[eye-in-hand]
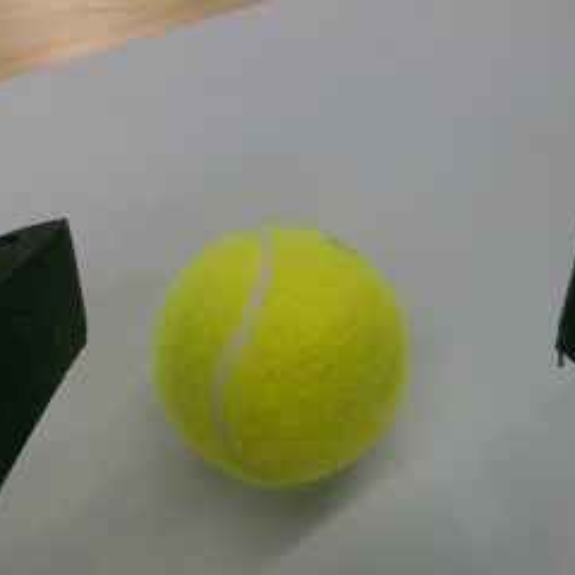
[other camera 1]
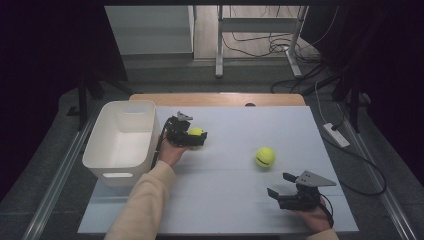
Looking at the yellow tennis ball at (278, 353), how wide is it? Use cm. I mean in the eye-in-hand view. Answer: 6.0
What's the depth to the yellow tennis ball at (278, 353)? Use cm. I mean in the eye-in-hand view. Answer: 10.8
